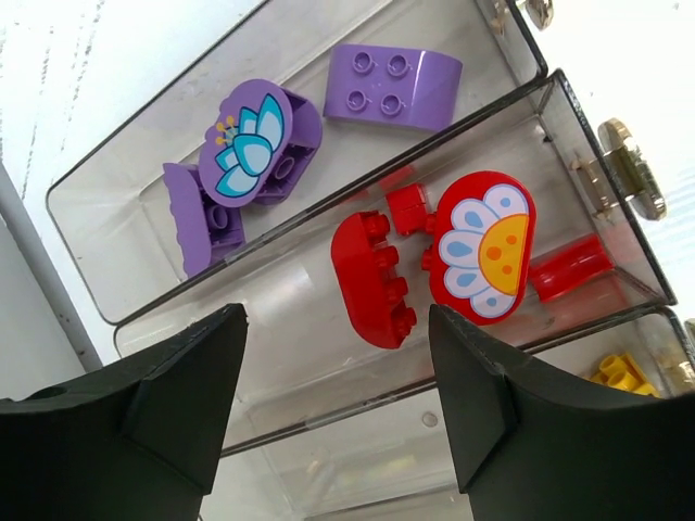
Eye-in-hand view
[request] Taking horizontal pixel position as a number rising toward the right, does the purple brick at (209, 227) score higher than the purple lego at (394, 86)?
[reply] No
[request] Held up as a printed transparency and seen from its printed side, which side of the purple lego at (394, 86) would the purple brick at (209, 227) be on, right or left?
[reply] Left
